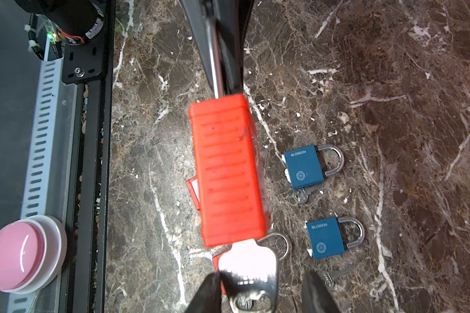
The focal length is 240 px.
Should the operator aim the camera further right or left to push the silver key seen at <338, 274> out of the frame sooner? -> left
Hit the silver key seen at <338, 274> from its right side, as seen in the image: would it move toward the picture's middle? -> yes
